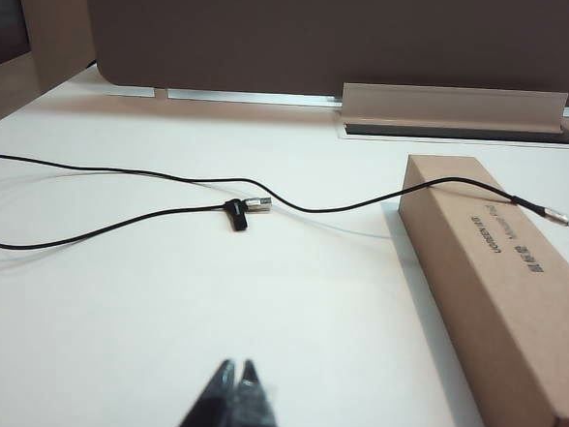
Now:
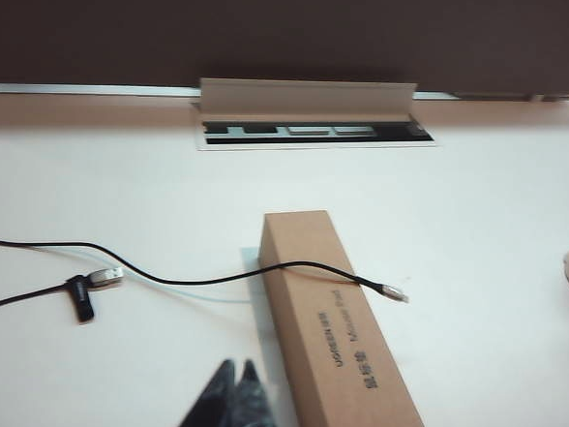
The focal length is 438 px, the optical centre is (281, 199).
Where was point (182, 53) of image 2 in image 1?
[330, 62]
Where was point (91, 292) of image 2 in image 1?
[245, 213]
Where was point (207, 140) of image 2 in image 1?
[348, 133]
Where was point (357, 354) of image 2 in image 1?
[518, 248]
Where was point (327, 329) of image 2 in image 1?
[482, 228]
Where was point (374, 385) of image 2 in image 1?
[540, 270]
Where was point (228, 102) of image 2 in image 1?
[369, 106]
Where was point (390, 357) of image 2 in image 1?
[558, 254]
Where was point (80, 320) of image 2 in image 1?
[235, 230]
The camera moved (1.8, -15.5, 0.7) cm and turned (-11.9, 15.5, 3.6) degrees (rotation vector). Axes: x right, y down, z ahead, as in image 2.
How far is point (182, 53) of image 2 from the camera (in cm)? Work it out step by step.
Same point in image 1: (330, 62)
Lens distortion: small
Without the rotation = (330, 62) rotated by (11.9, -15.5, -3.6) degrees = (197, -48)
Shift in y = -48 - 53 = -101 px
Pixels from centre = -48 - 199 = -247 px
Depth = (focal length × move down - pixels from centre × move ahead) / shift = (438 × (-15.5) - (-247) × 0.7) / (-101) = (-6789 - (-172.9)) / (-101) = -6616.1 / (-101) = 65.5 cm
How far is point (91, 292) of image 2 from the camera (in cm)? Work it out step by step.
Same point in image 1: (245, 213)
Lens distortion: small
Without the rotation = (245, 213) rotated by (11.9, -15.5, -3.6) degrees = (116, 125)
Shift in y = 125 - 292 = -167 px
Pixels from centre = 125 - 199 = -74 px
Depth = (focal length × move down - pixels from centre × move ahead) / shift = (438 × (-15.5) - (-74) × 0.7) / (-167) = (-6789 - (-51.8)) / (-167) = -6737.2 / (-167) = 40.3 cm
